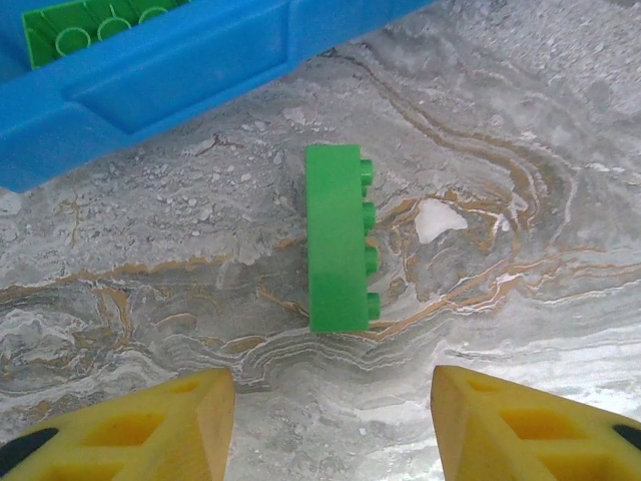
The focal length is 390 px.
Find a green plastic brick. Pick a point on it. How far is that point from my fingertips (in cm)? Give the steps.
Where the fingertips would meet: at (330, 389), depth ≈ 9.3 cm
Green plastic brick: at (336, 238), depth ≈ 13.1 cm
Forward = object depth − fingertip depth = 13.1 − 9.3 = 3.8 cm
Right of the fingertips ≈ 0.2 cm
Down from the fingertips ≈ -3.6 cm
Straight-line distance = √(forward² + right² + down²) = √(3.8² + 0.2² + (-3.6)²) = 5.2 cm
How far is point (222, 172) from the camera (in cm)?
16.7
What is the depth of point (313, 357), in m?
0.155
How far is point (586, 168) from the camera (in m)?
0.170
